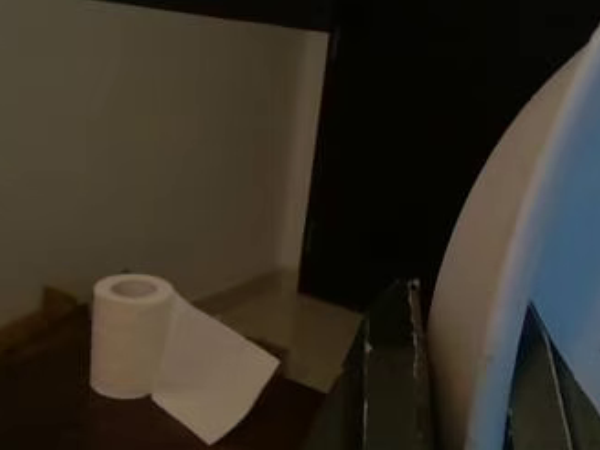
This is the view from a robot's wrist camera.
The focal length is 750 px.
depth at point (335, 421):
3.0 in
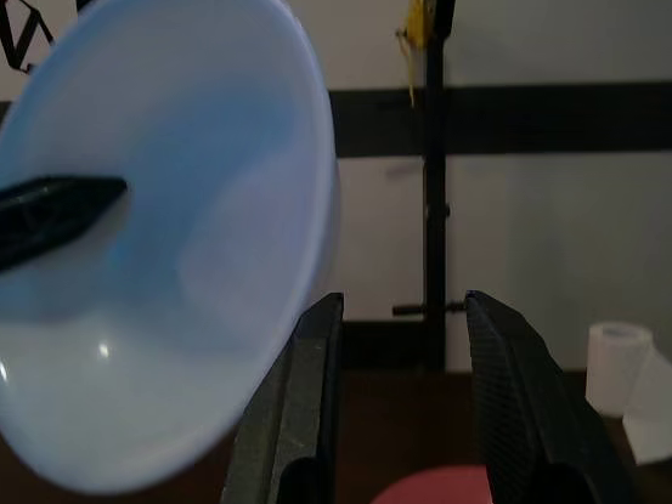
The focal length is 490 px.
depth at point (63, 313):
7.8 in
